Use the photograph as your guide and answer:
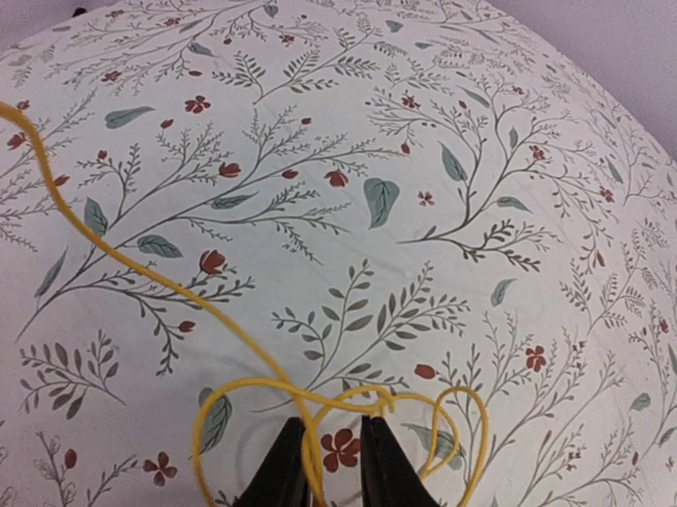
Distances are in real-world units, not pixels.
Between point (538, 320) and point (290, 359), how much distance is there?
12.7 centimetres

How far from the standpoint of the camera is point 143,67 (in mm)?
211

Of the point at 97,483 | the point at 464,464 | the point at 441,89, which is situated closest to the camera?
the point at 97,483

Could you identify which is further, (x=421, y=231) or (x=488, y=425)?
(x=421, y=231)

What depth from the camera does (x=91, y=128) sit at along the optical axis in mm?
176

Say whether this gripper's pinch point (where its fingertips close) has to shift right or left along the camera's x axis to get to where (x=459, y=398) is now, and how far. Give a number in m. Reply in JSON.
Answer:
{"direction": "right", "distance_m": 0.053}

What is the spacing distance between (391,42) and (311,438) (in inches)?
11.98

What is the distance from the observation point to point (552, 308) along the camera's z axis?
0.17 m

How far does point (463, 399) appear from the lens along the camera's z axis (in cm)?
13.9

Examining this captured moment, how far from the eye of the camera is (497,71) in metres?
0.30

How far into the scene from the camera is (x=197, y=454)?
111mm

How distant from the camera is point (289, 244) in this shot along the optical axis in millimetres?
162

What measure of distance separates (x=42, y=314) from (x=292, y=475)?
0.13 meters

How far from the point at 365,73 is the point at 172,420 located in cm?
24.7

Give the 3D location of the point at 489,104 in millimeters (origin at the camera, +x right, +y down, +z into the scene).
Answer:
(125, -118, 259)

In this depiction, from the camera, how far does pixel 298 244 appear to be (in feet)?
0.53

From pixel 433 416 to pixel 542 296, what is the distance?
0.09 m

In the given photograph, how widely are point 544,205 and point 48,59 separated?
39.9 cm

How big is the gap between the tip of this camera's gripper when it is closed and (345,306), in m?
0.06

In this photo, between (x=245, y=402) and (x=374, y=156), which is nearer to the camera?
(x=245, y=402)

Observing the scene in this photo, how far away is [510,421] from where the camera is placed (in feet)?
0.45

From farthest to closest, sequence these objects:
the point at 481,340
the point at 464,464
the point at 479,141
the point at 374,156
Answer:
the point at 479,141, the point at 374,156, the point at 481,340, the point at 464,464

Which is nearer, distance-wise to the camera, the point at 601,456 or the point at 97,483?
the point at 97,483

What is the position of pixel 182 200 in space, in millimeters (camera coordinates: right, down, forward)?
(-74, -23, 163)

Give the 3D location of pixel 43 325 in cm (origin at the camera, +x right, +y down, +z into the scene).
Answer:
(-12.6, 3.4, 11.9)

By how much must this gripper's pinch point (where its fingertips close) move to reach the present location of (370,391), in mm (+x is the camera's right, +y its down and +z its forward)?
(14, 5, 42)

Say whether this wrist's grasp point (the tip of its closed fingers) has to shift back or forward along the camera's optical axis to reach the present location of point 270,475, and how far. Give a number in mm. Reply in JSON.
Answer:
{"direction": "back", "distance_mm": 27}
